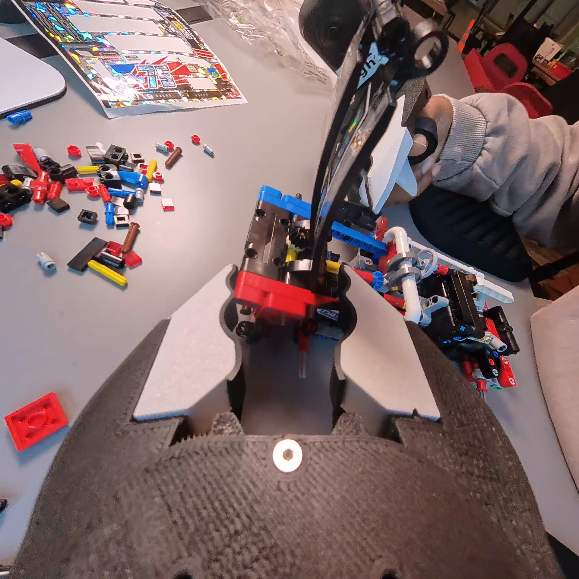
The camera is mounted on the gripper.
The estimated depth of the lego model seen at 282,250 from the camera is 14.2 centimetres.
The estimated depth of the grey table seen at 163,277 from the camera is 15.9 centimetres.
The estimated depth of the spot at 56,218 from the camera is 15.2 centimetres.
